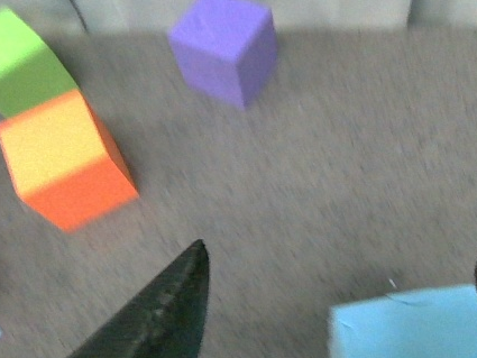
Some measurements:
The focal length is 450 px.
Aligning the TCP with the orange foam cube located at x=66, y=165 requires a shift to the left.
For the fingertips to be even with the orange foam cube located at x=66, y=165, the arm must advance 167 millimeters.
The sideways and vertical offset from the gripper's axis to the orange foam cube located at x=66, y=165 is 153 millimeters left and 67 millimeters down.
